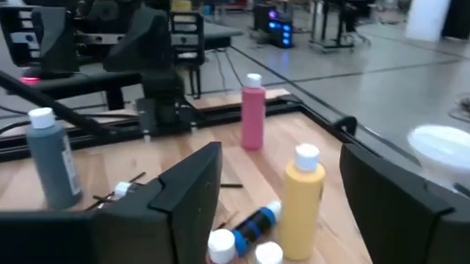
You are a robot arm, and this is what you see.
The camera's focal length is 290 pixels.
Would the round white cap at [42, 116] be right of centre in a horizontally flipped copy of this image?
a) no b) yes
b)
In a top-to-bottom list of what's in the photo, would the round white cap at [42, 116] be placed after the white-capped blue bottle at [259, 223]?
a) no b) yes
a)
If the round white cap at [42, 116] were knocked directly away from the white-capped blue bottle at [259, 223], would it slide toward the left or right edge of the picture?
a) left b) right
a)
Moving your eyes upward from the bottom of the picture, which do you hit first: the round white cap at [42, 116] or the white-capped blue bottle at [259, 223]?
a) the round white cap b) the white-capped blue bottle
b)
